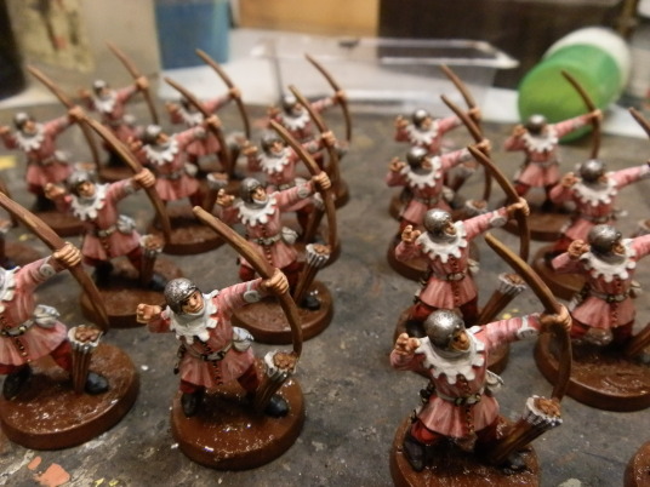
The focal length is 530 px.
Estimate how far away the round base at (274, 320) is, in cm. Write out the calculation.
Opposite edges: (234, 324), (329, 290)
Actual size ≈ 2.4 cm
Size in pixels = sqrt((329 - 234)^2 + (324 - 290)^2) = 101 px
Depth = focal length * actual size / size in pixels = 530 * 2.4 / 101 = 12.6 cm
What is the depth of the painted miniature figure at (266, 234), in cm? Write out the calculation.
Opposite edges: (315, 175), (314, 309)
Actual size ≈ 2.9 cm
Size in pixels = sqrt((315 - 314)^2 + (309 - 175)^2) = 134 px
Depth = focal length * actual size / size in pixels = 530 * 2.9 / 134 = 11.5 cm
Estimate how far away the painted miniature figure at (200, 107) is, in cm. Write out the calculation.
Opposite edges: (166, 78), (229, 173)
Actual size ≈ 3.6 cm
Size in pixels = sqrt((229 - 166)^2 + (173 - 78)^2) = 114 px
Depth = focal length * actual size / size in pixels = 530 * 3.6 / 114 = 16.7 cm
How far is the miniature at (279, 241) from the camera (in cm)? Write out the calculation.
Opposite edges: (315, 175), (314, 310)
Actual size ≈ 3.0 cm
Size in pixels = sqrt((315 - 314)^2 + (310 - 175)^2) = 135 px
Depth = focal length * actual size / size in pixels = 530 * 3.0 / 135 = 11.8 cm
